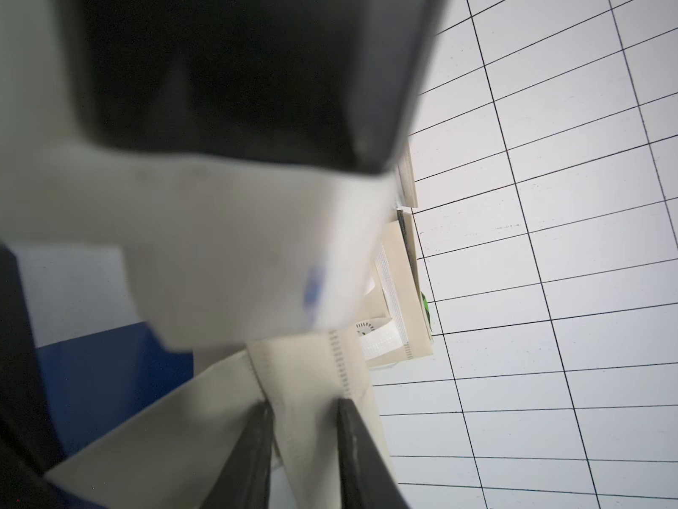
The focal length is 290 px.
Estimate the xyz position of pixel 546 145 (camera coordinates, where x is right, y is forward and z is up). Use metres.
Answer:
(0.327, 0.503, 0.163)

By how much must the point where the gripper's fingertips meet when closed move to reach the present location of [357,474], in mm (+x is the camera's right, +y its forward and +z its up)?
(16, -29, 4)

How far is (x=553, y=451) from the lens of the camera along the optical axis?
528mm

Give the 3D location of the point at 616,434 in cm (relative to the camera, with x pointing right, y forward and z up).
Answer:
(43.1, 50.8, -26.4)

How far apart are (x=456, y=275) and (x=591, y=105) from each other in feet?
1.005

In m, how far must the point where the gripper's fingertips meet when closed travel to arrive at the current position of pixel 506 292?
0.523

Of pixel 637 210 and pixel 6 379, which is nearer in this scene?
pixel 6 379

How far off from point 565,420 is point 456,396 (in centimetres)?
16.1

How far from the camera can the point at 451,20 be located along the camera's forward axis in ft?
1.710

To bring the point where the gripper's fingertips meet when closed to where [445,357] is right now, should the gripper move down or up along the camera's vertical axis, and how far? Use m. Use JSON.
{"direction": "down", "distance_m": 0.127}

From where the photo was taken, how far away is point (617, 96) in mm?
479

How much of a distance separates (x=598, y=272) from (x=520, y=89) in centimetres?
29.7

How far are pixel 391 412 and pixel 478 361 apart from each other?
0.619 feet

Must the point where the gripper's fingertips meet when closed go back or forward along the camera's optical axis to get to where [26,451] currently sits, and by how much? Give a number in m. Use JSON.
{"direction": "back", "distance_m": 0.036}

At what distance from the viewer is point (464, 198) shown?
1.749 ft

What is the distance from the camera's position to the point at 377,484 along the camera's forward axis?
0.063m

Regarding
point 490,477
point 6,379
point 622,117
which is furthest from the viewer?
point 490,477

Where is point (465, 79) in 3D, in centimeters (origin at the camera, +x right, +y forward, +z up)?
(21.3, 52.2, 28.2)

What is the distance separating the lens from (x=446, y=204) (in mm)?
540

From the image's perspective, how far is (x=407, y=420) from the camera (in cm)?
57.8

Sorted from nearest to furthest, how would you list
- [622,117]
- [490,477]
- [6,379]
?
[6,379]
[622,117]
[490,477]

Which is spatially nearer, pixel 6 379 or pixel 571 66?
pixel 6 379

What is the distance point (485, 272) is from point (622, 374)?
0.771ft

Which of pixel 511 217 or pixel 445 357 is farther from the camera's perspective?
pixel 445 357

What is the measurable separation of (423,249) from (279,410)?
19.02 inches

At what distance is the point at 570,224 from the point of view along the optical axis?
50.2 cm

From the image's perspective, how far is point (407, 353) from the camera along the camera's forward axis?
0.870 feet
